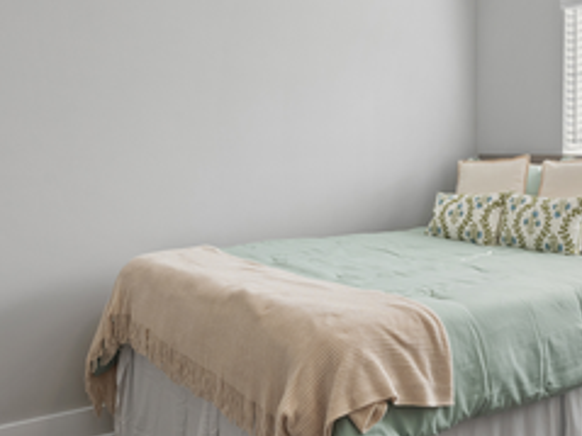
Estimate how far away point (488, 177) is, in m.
3.949
